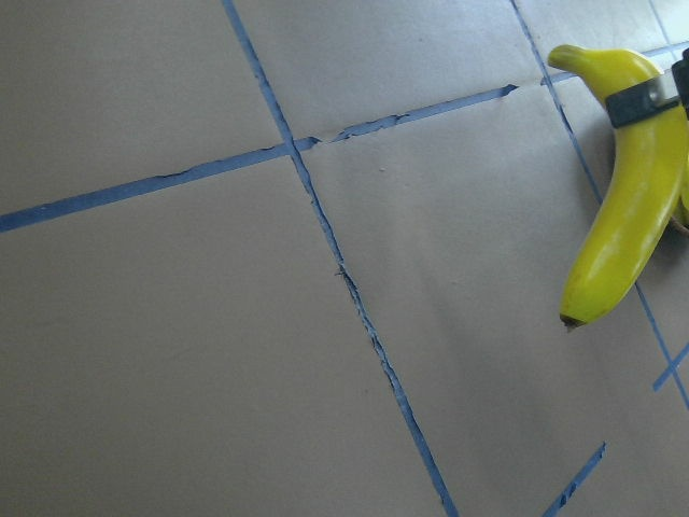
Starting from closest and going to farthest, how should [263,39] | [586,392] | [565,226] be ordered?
1. [263,39]
2. [586,392]
3. [565,226]

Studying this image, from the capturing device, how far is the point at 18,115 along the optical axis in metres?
0.311

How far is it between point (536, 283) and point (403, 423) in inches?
8.92

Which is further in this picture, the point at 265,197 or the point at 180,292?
the point at 265,197

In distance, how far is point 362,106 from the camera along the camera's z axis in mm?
460

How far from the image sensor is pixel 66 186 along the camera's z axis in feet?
1.036

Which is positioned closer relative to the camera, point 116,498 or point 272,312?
point 116,498

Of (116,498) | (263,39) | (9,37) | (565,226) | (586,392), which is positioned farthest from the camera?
(565,226)

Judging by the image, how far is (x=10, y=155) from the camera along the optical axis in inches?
11.95

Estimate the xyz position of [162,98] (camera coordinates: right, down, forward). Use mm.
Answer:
(-132, -118, 362)

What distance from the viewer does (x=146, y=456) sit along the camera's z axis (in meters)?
0.304

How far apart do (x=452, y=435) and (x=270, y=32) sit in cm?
37.5

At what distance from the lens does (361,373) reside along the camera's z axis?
39.4 cm

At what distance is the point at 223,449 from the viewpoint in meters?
0.327

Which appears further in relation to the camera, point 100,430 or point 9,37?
point 9,37

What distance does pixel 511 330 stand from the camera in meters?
0.493

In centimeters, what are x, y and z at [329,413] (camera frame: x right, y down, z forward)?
(-1.1, 11.3, 37.2)

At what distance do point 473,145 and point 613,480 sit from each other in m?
0.377

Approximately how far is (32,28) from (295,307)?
25.7cm

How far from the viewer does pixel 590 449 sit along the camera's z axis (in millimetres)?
511

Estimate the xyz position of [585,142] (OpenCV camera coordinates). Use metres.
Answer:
(0.308, -0.152, 0.642)

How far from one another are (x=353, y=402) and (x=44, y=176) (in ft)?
0.860

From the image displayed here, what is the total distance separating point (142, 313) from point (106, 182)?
3.54 inches
